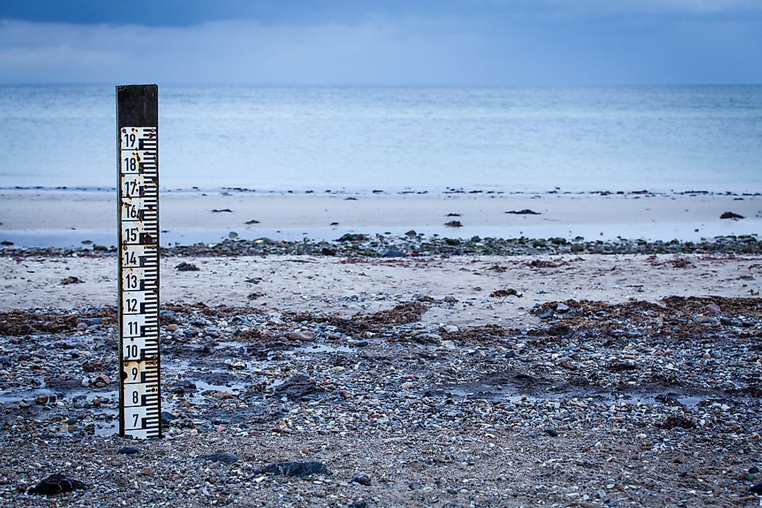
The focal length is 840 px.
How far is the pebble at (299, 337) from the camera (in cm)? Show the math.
Edge pixels: (286, 336), (315, 336)
Actual size ≈ 30.0 cm
Size in pixels = 315 − 286 = 29 px
Depth = focal length × actual size / size in pixels = 840 × 30.0 / 29 = 869.0 cm
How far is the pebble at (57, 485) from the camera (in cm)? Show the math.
Edge pixels: (29, 492), (84, 483)
Actual size ≈ 31.8 cm
Size in pixels = √((84 − 29)² + (492 − 483)²) = 56 px
Depth = focal length × actual size / size in pixels = 840 × 31.8 / 56 = 477.0 cm
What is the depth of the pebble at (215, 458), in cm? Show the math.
Edge pixels: (199, 455), (238, 460)
Actual size ≈ 24.5 cm
Size in pixels = √((238 − 199)² + (460 − 455)²) = 39 px
Depth = focal length × actual size / size in pixels = 840 × 24.5 / 39 = 527.7 cm
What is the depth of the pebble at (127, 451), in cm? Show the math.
Edge pixels: (117, 450), (139, 450)
Actual size ≈ 13.9 cm
Size in pixels = 139 − 117 = 22 px
Depth = focal length × actual size / size in pixels = 840 × 13.9 / 22 = 530.7 cm
